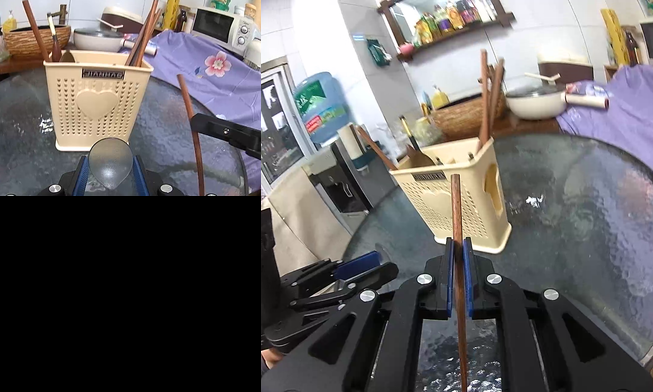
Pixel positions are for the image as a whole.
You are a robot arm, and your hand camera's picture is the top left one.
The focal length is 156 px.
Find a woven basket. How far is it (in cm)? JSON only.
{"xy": [21, 42], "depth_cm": 57.6}
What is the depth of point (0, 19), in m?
0.70
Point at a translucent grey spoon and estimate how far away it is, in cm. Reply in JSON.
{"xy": [111, 164], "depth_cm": 12.0}
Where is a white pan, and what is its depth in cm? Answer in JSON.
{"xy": [98, 41], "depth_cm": 69.6}
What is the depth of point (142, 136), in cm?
32.6
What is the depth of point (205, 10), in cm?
72.5
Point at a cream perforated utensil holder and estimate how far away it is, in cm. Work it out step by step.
Pixel: (98, 100)
Opposite edges: (50, 105), (144, 91)
Apparent size = √((144 - 50)² + (105 - 91)²) = 95 px
Physical size ≈ 13.2 cm
Distance from the camera = focal length × physical size / apparent size = 156 × 13.2 / 95 = 21.7 cm
